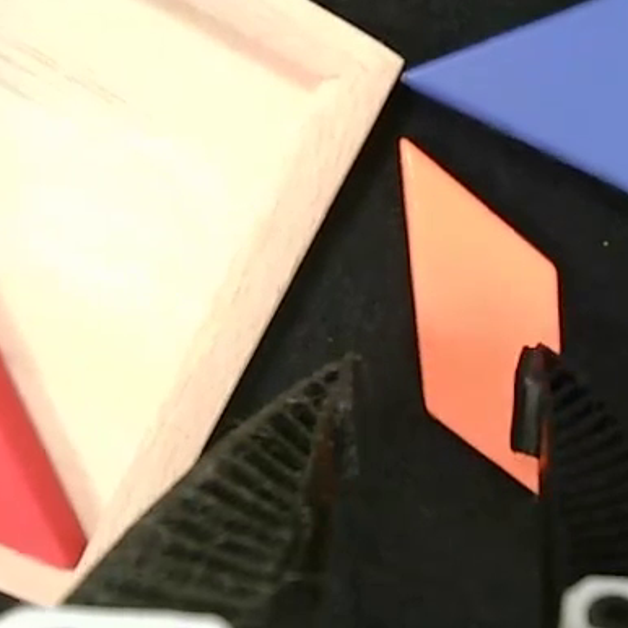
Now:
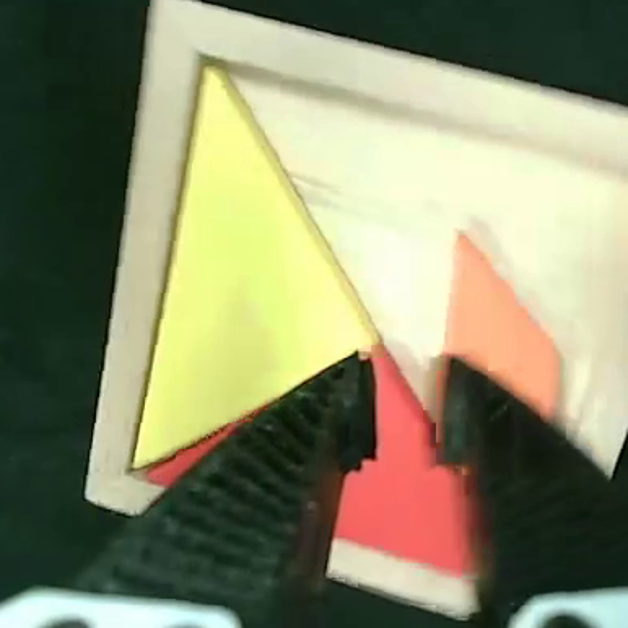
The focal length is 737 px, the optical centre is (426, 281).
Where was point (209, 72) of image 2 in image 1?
out of view
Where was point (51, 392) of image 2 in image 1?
out of view
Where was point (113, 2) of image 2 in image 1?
out of view
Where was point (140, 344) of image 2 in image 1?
out of view
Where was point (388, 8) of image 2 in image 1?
out of view
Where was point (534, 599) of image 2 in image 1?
on the gripper
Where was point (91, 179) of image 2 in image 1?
out of view
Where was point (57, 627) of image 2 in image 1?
on the gripper
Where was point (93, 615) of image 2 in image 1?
on the gripper
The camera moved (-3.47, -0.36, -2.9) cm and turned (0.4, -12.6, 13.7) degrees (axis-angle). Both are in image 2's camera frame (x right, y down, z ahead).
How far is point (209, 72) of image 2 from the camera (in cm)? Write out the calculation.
Match in image 1: out of view, so can't triangulate
Estimated depth ≈ 16.2 cm
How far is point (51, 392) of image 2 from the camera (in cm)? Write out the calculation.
Match in image 1: out of view, so can't triangulate
Estimated depth ≈ 18.7 cm
